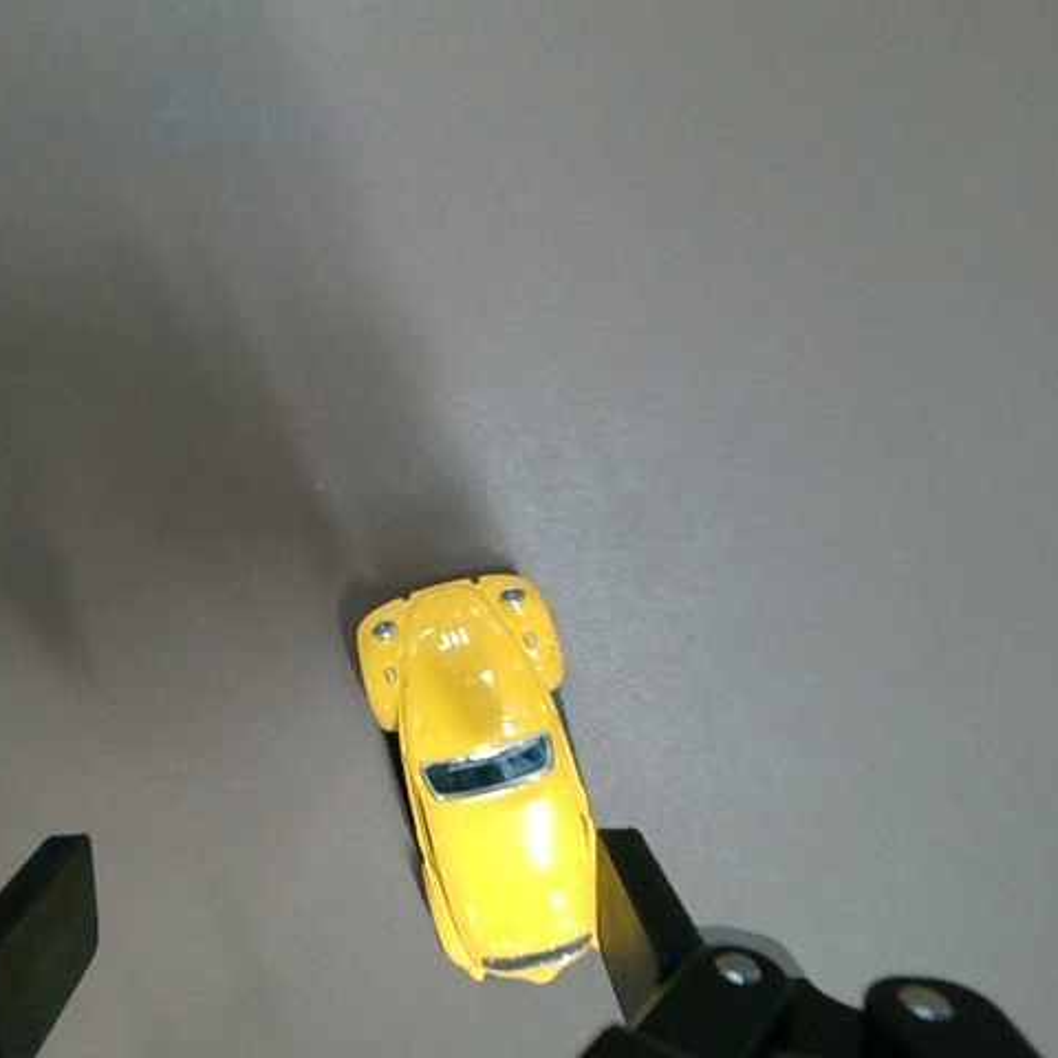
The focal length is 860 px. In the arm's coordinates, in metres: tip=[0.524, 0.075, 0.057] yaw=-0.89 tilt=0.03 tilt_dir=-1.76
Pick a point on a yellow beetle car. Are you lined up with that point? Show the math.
Yellow beetle car: at (488, 794)
Where the gripper would land: (355, 740)
Error right in the picture ≈ 0.028 m
Error up in the picture ≈ 0.003 m
Picture right, in the arm's axes = (cos(yaw), sin(yaw)) = (cos(-0.89), sin(-0.89)) = (0.629, -0.777)
Picture up, in the arm's axes = (-sin(yaw), cos(yaw)) = (0.777, 0.629)
Move = error right * picture right + error up * picture up = 0.028 * (0.629, -0.777) + 0.003 * (0.777, 0.629) = (0.020, -0.020) m
Target = tip + move = (0.524, 0.075) + (0.020, -0.020) = (0.544, 0.055) m
Length of the move = sqrt(0.020^2 + (-0.020)^2) = 0.028 m
Lined up (within 0.02 m)? 0.028 >= 0.02, so no
